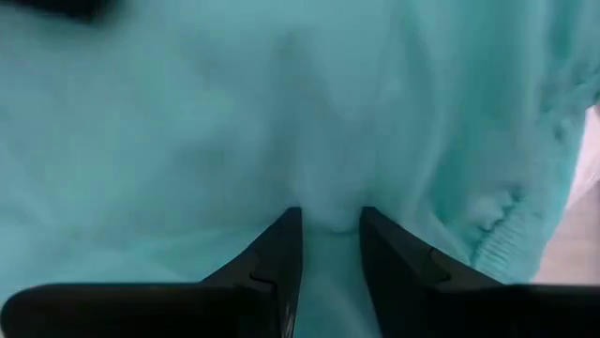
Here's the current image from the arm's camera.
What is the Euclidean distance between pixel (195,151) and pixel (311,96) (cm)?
4.3 cm.
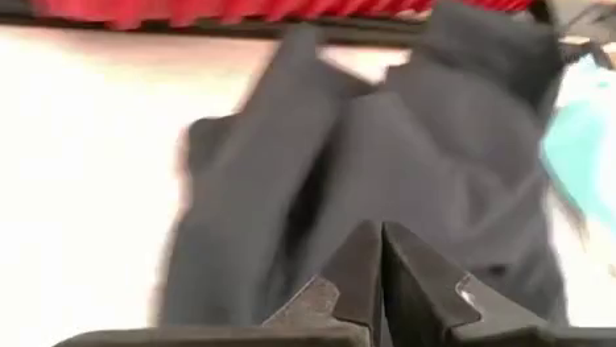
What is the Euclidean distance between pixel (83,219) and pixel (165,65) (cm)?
11.2 cm.
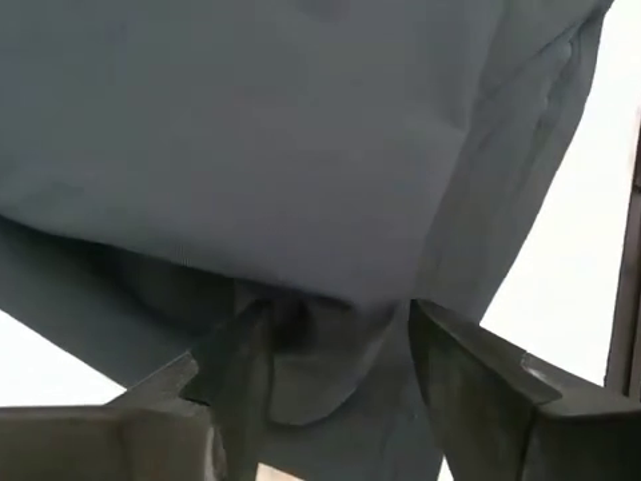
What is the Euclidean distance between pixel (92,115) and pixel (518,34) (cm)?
18.1 cm.
